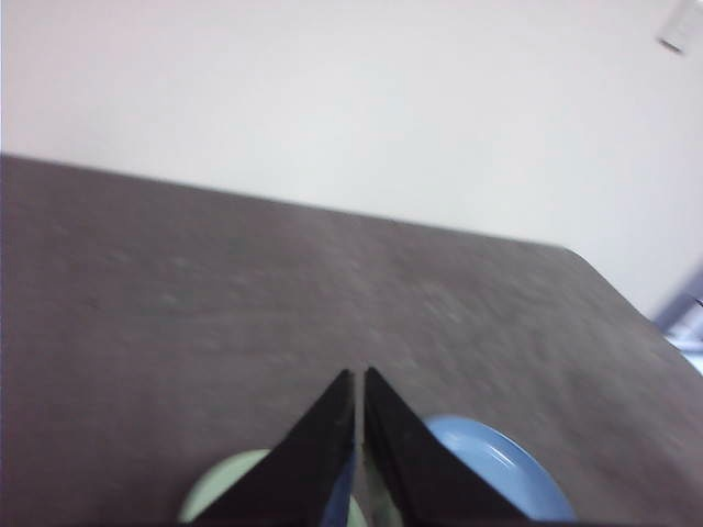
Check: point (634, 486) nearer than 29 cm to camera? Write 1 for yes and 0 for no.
0
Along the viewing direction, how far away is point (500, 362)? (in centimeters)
73.1 cm
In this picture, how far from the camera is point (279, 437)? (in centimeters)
48.1 cm
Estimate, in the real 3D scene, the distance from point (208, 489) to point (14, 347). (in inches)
9.2 in
